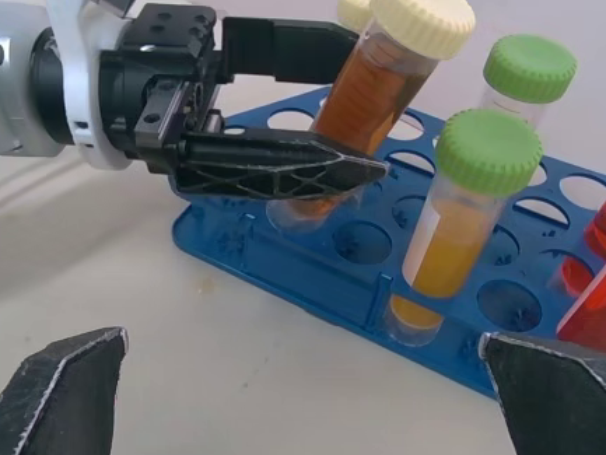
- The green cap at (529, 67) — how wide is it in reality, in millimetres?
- Looks like 33 millimetres.
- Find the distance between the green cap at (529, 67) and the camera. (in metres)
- It's 0.211 metres away.
